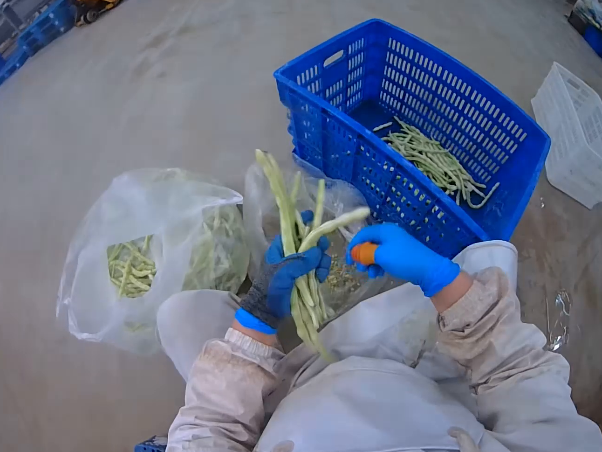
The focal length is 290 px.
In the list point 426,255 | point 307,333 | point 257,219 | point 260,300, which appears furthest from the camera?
point 257,219

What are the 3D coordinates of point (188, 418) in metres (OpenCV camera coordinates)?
(-0.133, 0.233, 0.272)

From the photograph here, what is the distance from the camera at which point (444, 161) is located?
97.5cm

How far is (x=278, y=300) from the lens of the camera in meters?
0.362

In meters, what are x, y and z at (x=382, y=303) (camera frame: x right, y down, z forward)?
(0.188, 0.171, 0.619)

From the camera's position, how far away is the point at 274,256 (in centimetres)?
38.8

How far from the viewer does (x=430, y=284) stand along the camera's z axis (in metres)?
0.313

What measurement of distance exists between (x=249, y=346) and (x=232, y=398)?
2.90 inches

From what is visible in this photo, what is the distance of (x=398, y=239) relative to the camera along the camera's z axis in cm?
33.7

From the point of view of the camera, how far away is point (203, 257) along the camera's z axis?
64.2 cm

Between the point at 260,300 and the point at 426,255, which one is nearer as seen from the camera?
the point at 426,255

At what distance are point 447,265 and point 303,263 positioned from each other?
18.1 centimetres

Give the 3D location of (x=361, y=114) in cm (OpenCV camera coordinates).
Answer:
(25.5, -46.3, 111.8)

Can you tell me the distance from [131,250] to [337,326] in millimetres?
589

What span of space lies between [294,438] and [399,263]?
0.222 metres

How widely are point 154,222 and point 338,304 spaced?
53.9 cm

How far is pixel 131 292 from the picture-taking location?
2.154ft

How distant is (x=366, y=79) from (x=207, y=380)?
1.100 m

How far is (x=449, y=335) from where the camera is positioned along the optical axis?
11.87 inches

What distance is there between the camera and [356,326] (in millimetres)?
631

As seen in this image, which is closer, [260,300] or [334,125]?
[260,300]

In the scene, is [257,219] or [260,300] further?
[257,219]

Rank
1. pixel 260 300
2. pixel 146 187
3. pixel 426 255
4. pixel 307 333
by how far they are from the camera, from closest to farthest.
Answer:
pixel 426 255
pixel 260 300
pixel 307 333
pixel 146 187
